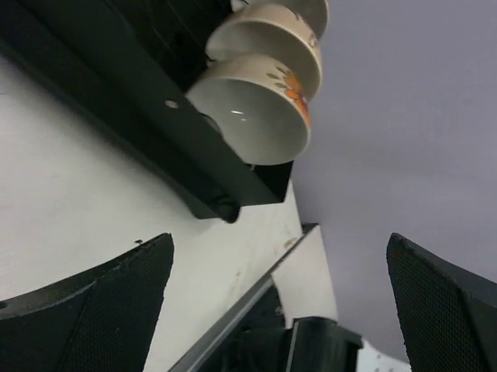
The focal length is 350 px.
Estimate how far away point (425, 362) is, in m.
0.105
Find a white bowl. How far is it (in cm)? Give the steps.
Position in the image: (251, 95)
Edges: (220, 62), (299, 153)
Apparent size = sqrt((299 - 220)**2 + (153 - 62)**2) = 121 px
Actual size ~ 10.5 cm
Depth = focal length * actual size / apparent size = 350 * 10.5 / 121 = 30.4 cm
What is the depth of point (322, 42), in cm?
57.1
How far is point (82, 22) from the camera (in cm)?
19.8
